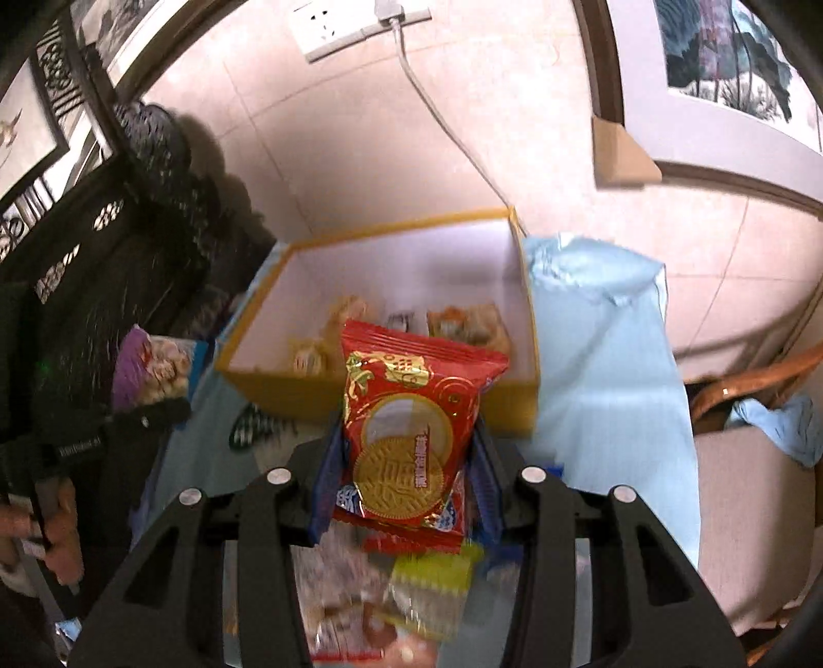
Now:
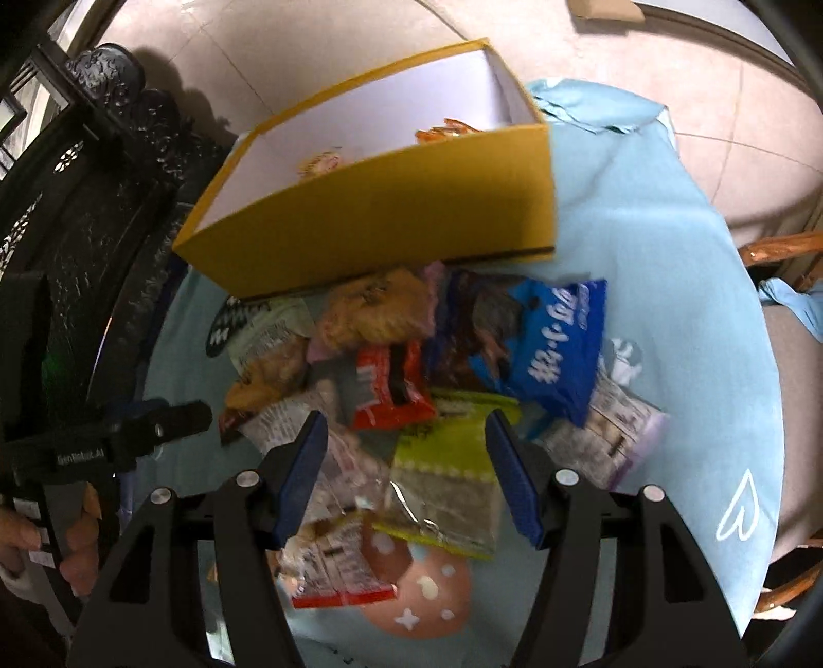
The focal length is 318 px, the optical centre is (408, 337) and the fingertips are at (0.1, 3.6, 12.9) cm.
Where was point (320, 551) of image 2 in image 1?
[333, 625]
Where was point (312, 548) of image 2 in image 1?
[328, 622]
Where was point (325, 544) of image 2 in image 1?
[337, 620]
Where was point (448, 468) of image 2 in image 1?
[430, 582]
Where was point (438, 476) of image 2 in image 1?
[422, 588]
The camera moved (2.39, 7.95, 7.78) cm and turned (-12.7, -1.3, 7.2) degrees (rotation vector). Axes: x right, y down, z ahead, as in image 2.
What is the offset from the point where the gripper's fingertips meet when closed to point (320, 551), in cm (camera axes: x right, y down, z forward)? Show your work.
In image 1: (333, 625)
Lens distortion: significant, but it mostly cancels in the depth
Without the rotation = (333, 625) rotated by (12.7, 1.3, -7.2) degrees = (378, 521)
Shift in x = 378 - 320 = 58 px
Pixels from centre = 378 - 408 = -30 px
Depth = (focal length * move right - pixels from centre * move ahead) / shift = (318 * 2.39 - (-30) * 7.78) / 58 = (760.02 - (-233.4)) / 58 = 993.42 / 58 = 17.1 cm
Right of the camera: about -5.9 cm
Down from the camera: about 14.4 cm
Offset = (right, down, depth) - fingertips = (-5.9, 14.4, 17.1) - (0.1, 3.6, 12.9) = (-6.0, 10.8, 4.2) cm
Would closing now pinch that exact spot? no
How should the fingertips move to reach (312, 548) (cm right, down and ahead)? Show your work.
In image 1: (328, 622)
Lens distortion: significant, but it mostly cancels in the depth
Without the rotation = (328, 622) rotated by (12.7, 1.3, -7.2) degrees = (374, 520)
Shift in x = 374 - 312 = 62 px
Pixels from centre = 374 - 408 = -34 px
Depth = (focal length * move right - pixels from centre * move ahead) / shift = (318 * 2.39 - (-34) * 7.78) / 62 = (760.02 - (-264.52)) / 62 = 1024.54 / 62 = 16.5 cm
Right of the camera: about -6.2 cm
Down from the camera: about 13.6 cm
Offset = (right, down, depth) - fingertips = (-6.2, 13.6, 16.5) - (0.1, 3.6, 12.9) = (-6.3, 10.0, 3.6) cm
Would closing now pinch that exact spot? no
